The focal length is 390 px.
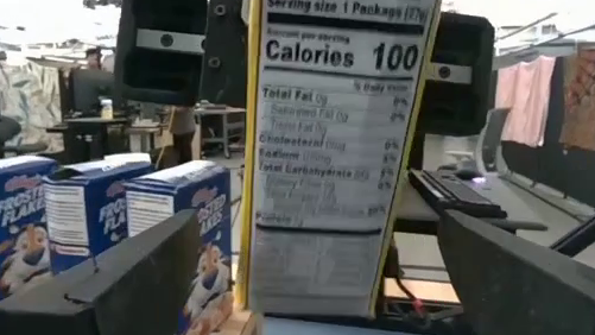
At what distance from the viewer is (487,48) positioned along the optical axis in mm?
196

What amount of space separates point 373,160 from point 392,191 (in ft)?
0.03

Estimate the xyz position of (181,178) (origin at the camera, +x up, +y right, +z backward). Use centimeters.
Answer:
(-0.7, -7.6, -25.1)

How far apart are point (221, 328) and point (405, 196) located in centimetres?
91.0

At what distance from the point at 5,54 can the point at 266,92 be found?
5.72 metres

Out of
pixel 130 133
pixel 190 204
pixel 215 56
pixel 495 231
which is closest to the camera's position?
pixel 495 231

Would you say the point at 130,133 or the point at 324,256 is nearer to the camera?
the point at 324,256

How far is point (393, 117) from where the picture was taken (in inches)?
3.52

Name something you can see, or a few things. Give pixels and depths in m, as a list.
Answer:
- held yellow box [341,120]: 0.089 m

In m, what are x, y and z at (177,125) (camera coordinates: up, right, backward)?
(0.488, -1.388, -4.401)

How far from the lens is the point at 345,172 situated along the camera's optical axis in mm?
95

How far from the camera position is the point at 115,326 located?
0.06 metres

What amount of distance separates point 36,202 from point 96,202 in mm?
89

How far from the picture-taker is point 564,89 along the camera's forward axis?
4.34 m

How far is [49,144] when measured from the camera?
464.5 cm

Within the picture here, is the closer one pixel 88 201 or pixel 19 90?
pixel 88 201

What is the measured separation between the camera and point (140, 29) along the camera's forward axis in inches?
7.24

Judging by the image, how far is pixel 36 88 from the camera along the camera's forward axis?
4574 millimetres
